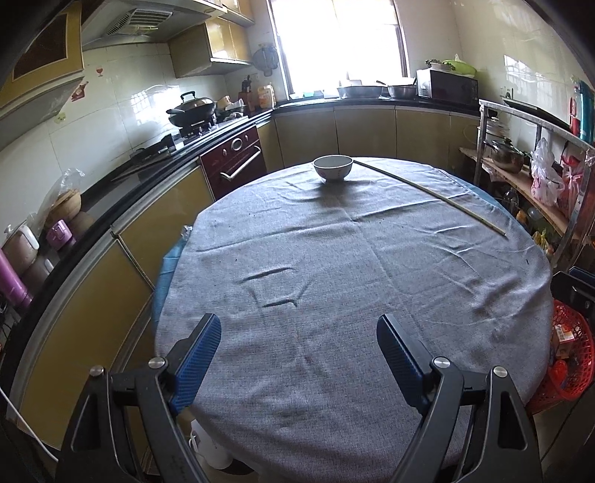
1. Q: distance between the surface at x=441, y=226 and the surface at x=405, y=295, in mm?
It's about 207 millimetres.
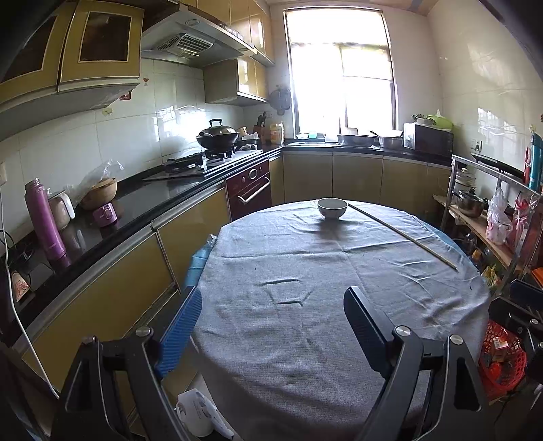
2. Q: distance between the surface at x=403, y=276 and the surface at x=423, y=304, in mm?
It's about 104 millimetres.
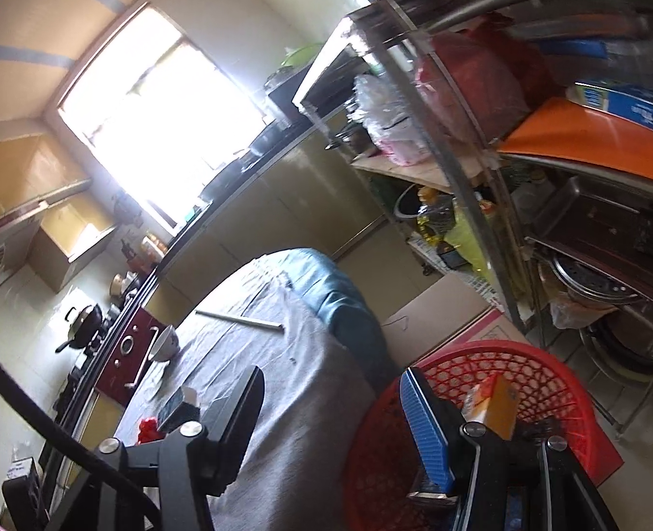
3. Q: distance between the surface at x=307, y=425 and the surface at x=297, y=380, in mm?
It's about 67 millimetres.
